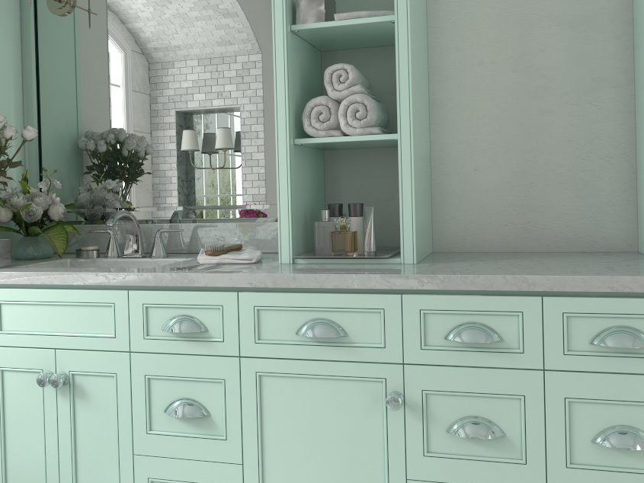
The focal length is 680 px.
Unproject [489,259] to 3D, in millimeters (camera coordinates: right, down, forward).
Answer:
(597, 63, 2405)

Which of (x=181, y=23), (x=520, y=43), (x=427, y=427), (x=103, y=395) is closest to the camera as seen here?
(x=427, y=427)

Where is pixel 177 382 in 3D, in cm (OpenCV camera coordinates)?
(-48, 47, 230)

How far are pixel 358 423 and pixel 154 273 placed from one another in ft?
2.71

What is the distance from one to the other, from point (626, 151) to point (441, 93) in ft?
2.39

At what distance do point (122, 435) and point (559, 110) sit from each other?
198cm

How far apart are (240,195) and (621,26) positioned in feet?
5.46

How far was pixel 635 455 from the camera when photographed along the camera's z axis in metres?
1.90

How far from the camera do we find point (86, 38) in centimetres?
312

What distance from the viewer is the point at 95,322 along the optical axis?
237cm

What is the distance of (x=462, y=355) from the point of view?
2.01m

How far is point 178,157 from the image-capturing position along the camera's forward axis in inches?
119

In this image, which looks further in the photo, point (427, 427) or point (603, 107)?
point (603, 107)

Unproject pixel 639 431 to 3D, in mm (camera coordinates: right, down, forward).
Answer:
(879, 524, 1891)

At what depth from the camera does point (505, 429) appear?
1998mm

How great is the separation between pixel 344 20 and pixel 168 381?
1391 millimetres

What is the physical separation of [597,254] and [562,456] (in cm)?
82

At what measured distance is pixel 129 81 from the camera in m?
3.07

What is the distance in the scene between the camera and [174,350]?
228 cm

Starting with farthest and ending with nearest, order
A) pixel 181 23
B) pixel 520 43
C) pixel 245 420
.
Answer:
pixel 181 23
pixel 520 43
pixel 245 420

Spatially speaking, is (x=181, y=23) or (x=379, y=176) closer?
(x=379, y=176)

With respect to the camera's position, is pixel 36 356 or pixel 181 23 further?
pixel 181 23

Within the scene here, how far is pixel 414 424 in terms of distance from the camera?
2.07 m
